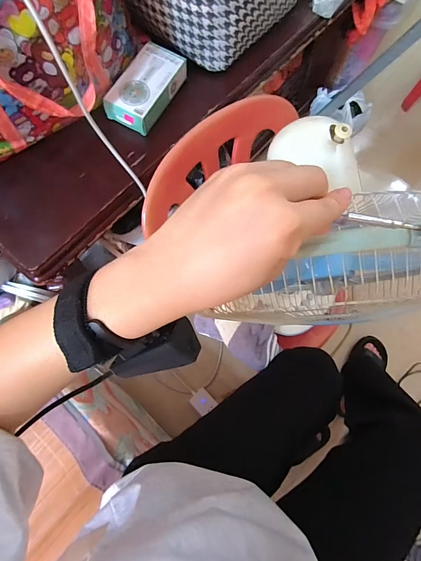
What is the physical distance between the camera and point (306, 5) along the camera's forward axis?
76.3 cm

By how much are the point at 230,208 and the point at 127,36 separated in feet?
2.289

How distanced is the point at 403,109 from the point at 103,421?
144.3 cm

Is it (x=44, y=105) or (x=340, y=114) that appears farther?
(x=340, y=114)

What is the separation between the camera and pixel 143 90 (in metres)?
0.643

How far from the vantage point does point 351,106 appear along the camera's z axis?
3.436ft

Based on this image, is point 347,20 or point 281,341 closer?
point 281,341

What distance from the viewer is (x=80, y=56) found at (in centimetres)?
54.3

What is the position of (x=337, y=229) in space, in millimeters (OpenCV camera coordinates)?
(92, -37, 229)

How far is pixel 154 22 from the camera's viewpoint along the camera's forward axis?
2.228ft

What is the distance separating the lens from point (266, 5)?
0.657m

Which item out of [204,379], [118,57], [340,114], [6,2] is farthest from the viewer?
[340,114]

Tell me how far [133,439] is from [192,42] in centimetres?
82.5

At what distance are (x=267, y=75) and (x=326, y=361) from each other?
2.204 feet

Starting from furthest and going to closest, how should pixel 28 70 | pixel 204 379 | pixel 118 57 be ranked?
pixel 204 379 → pixel 118 57 → pixel 28 70

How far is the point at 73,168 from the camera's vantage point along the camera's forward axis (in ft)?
2.062

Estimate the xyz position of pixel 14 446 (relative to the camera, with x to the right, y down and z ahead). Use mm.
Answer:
(-139, 118, 225)

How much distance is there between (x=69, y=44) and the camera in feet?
1.689

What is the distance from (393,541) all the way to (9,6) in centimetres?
93.9

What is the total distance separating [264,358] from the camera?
0.607 metres

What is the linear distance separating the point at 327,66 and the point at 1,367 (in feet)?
4.036

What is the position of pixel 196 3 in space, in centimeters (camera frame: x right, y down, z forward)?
(-2.6, -51.8, 59.2)

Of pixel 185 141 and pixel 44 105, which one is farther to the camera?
pixel 44 105
